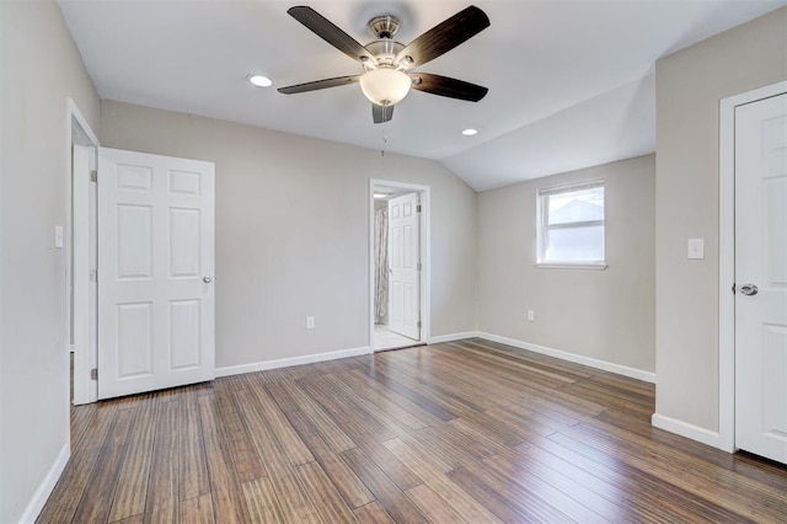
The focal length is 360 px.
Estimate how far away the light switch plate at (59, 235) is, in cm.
193.2
